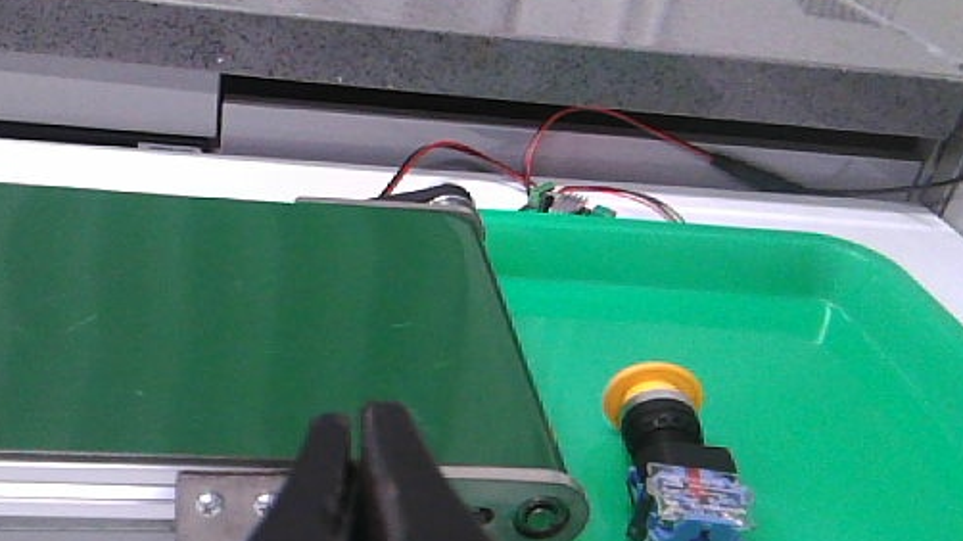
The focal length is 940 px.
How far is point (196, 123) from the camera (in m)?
0.568
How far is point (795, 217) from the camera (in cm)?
58.1
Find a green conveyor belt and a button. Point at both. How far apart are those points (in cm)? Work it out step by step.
Green conveyor belt: pixel (91, 315), depth ≈ 30.4 cm
Button: pixel (678, 463), depth ≈ 33.1 cm
Difference in the image plane ≈ 20.5 cm
Depth difference = 33.1 − 30.4 = 2.7 cm
Distance = √(difference in the image plane² + depth difference²) = √(20.5² + 2.7²) = 20.7 cm
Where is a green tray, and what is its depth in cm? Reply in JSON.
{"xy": [837, 365], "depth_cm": 44.3}
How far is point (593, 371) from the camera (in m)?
0.420
